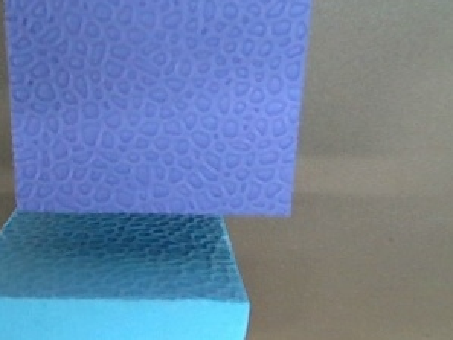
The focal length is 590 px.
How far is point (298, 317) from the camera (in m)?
0.206
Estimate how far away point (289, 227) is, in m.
0.195
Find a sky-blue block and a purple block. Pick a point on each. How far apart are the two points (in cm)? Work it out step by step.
Sky-blue block: at (102, 323), depth ≈ 12.1 cm
Purple block: at (156, 37), depth ≈ 11.5 cm
Gap in the image plane ≈ 5.8 cm
Depth gap = 12.1 - 11.5 = 0.6 cm
Straight-line distance = √(gap in the image plane² + depth gap²) = √(5.8² + 0.6²) = 5.8 cm
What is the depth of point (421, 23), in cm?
17.2
